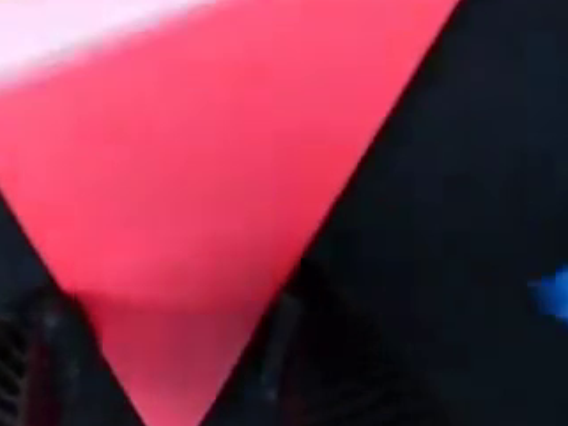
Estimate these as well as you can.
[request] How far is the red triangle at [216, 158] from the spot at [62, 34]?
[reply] 1.1 inches
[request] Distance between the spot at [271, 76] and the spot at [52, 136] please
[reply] 1.3 inches
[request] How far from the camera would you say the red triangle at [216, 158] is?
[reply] 4.4 inches
